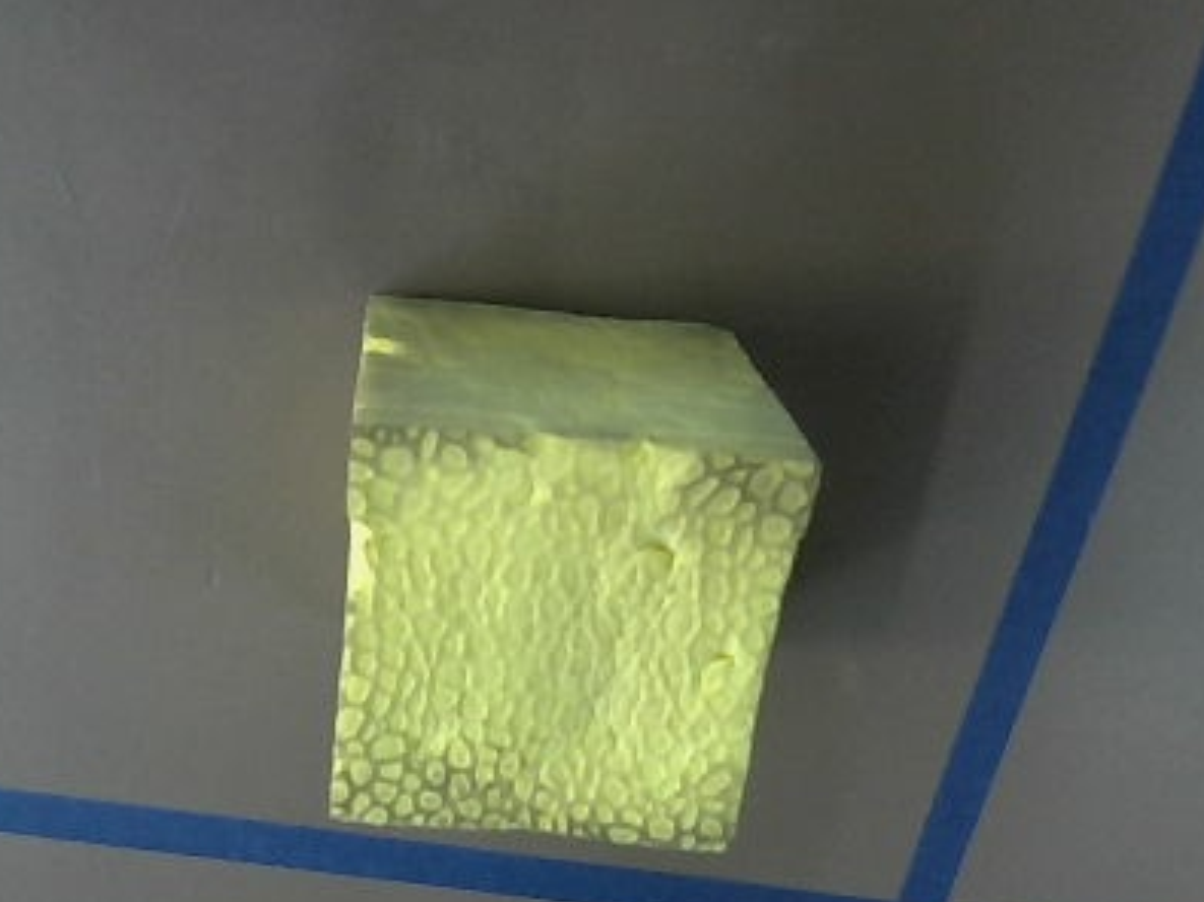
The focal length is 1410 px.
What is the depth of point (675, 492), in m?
0.176
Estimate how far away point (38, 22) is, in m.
0.209
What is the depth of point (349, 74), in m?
0.213
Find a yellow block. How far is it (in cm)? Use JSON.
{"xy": [565, 577], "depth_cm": 18.1}
